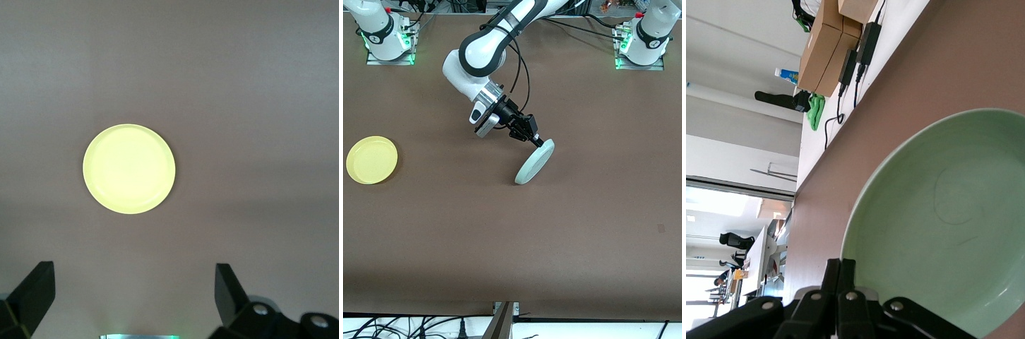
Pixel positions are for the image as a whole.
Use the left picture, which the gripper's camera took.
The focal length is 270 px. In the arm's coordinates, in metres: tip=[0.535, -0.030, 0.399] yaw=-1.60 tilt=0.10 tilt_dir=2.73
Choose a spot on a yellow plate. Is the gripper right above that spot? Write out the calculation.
Yellow plate: pixel (128, 168)
Where the gripper would land: (155, 158)
Gap right in the image ≈ -0.055 m
Gap up in the image ≈ -0.021 m
Image right, in the arm's axes = (cos(yaw), sin(yaw)) = (cos(-1.60), sin(-1.60)) = (-0.029, -1.000)
Image up, in the arm's axes = (-sin(yaw), cos(yaw)) = (1.000, -0.029)
Move = gap right · image right + gap up · image up = -0.055 · (-0.029, -1.000) + (-0.021) · (1.000, -0.029) = (-0.019, 0.056) m
Target = tip + move = (0.535, -0.030) + (-0.019, 0.056) = (0.516, 0.026) m
Distance to move = √((-0.019)² + 0.056²) = 0.059 m
Lined up (within 0.02 m)? 0.059 ≥ 0.02, so no
